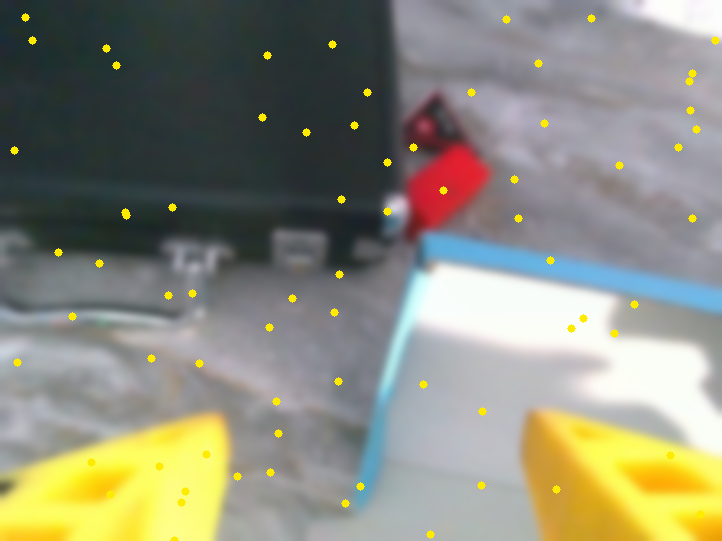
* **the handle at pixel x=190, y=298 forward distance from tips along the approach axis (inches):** 4.9
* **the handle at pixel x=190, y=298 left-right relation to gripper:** left
